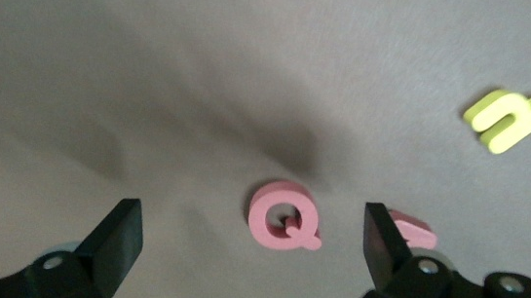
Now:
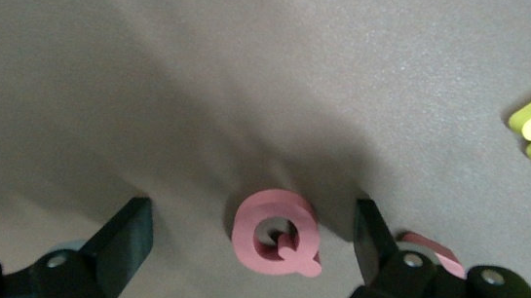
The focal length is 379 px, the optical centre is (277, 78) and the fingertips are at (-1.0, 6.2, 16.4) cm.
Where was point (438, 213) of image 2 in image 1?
[414, 194]
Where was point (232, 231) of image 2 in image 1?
[248, 216]
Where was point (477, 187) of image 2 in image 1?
[443, 171]
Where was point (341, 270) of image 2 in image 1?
[338, 243]
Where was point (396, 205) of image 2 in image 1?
[379, 189]
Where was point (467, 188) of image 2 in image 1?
[435, 172]
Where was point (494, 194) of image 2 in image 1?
[457, 175]
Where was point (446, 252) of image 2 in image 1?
[422, 225]
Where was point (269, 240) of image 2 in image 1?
[278, 222]
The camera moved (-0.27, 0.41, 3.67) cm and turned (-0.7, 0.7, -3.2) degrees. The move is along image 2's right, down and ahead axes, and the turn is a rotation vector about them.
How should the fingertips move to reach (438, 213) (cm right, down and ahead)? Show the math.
Same point in image 1: (414, 194)
Lens distortion: small
Without the rotation = (414, 194) rotated by (0.7, -0.7, 3.2) degrees = (402, 196)
Parallax in x = 402 - 438 = -36 px
Pixels from centre = 402 - 277 = 125 px
Depth = (focal length * move right - pixels from centre * move ahead) / parallax = (379 * (-0.27) - 125 * 3.67) / (-36) = (-102.33 - 458.75) / (-36) = -561.08 / (-36) = 15.6 cm
Right of the camera = (x - centre x) * depth / focal length = (438 - 277) * 15.6 / 379 = 6.6 cm
Down from the camera = (y - centre y) * depth / focal length = (213 - 78) * 15.6 / 379 = 5.6 cm
From the fingertips = (right, down, depth) - fingertips = (6.6, 5.6, 15.6) - (-1.0, 6.2, 16.4) = (7.6, -0.6, -0.8) cm
Would the fingertips close on that exact spot? no
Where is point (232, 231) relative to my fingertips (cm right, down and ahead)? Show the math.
Same point in image 1: (248, 216)
Lens distortion: small
Without the rotation = (248, 216) rotated by (0.7, -0.7, 3.2) degrees = (236, 209)
Parallax in y = 209 - 231 = -22 px
Pixels from centre = 209 - 78 = 131 px
Depth = (focal length * move down - pixels from centre * move ahead) / parallax = (379 * 0.41 - 131 * 3.67) / (-22) = (155.39 - 480.77) / (-22) = -325.38 / (-22) = 14.8 cm
Right of the camera = (x - centre x) * depth / focal length = (232 - 277) * 14.8 / 379 = -1.8 cm
Down from the camera = (y - centre y) * depth / focal length = (231 - 78) * 14.8 / 379 = 6.0 cm
From the fingertips = (right, down, depth) - fingertips = (-1.8, 6.0, 14.8) - (-1.0, 6.2, 16.4) = (-0.8, -0.2, -1.6) cm
Would the fingertips close on that exact spot? yes
